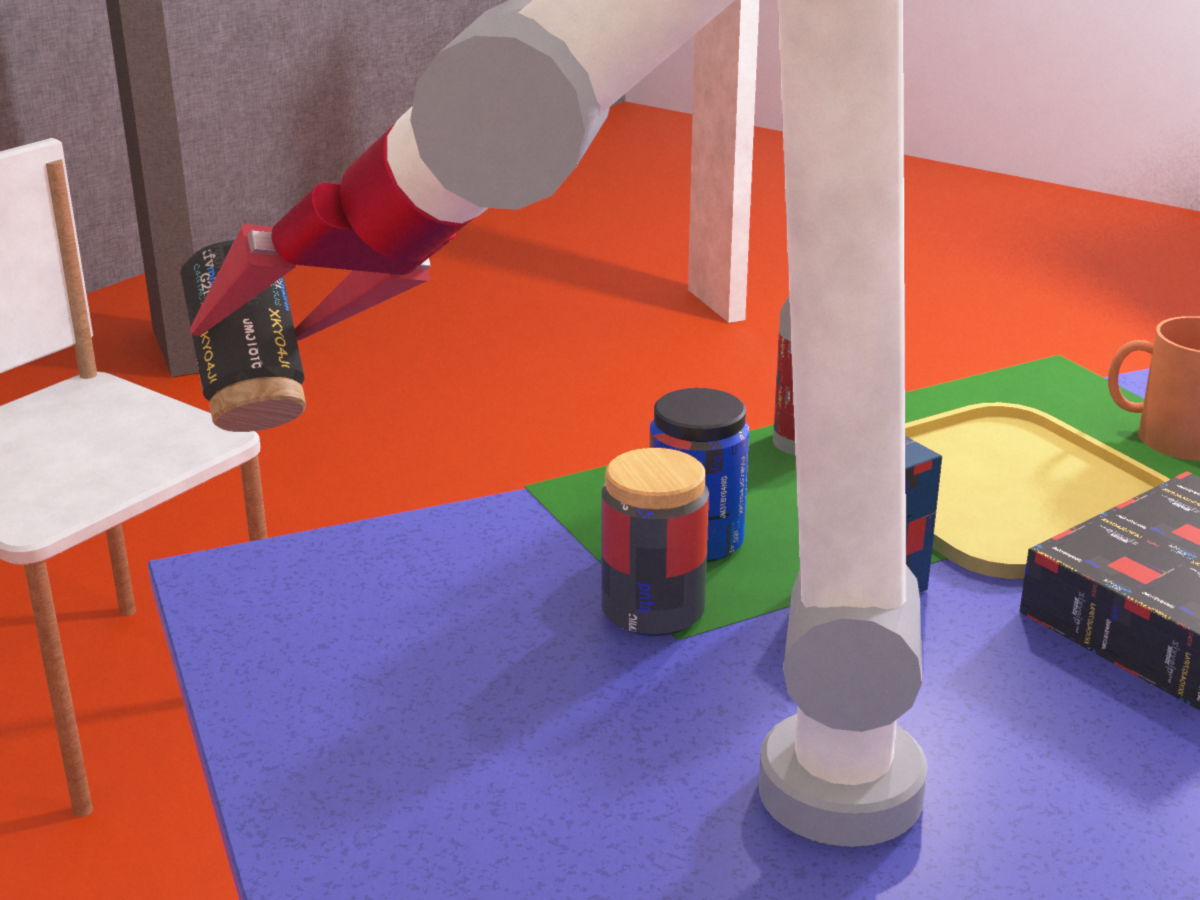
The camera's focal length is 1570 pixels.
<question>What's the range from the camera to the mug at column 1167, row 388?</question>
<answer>Around 147cm.</answer>
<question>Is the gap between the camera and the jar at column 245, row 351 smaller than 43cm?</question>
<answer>Nope.</answer>
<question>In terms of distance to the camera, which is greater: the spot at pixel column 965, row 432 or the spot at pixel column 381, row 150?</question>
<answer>It's the spot at pixel column 965, row 432.</answer>
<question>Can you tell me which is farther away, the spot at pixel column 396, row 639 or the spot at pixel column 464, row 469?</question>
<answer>The spot at pixel column 464, row 469, it's more distant.</answer>
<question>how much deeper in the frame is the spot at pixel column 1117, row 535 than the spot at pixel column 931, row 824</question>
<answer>It's 21cm deeper.</answer>
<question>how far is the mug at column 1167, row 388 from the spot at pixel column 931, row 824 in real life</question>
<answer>Close to 62cm.</answer>
